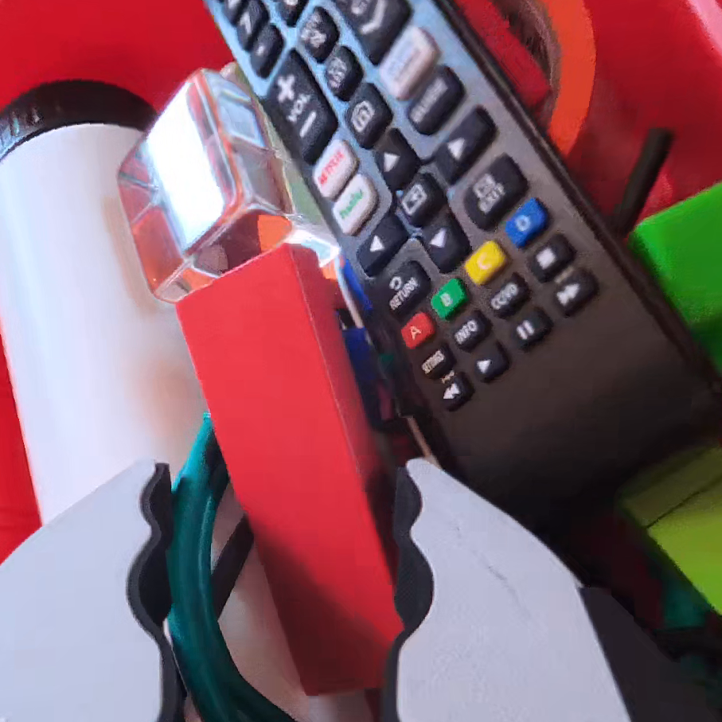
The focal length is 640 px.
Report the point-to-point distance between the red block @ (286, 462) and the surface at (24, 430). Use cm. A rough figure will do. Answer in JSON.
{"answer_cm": 9}
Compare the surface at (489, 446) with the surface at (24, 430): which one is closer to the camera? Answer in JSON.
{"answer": "surface at (489, 446)"}
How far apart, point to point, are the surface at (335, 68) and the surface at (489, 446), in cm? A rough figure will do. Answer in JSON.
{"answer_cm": 8}
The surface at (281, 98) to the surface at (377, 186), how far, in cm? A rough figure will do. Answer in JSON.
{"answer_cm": 4}
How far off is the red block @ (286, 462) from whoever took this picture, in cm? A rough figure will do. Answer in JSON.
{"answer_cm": 13}
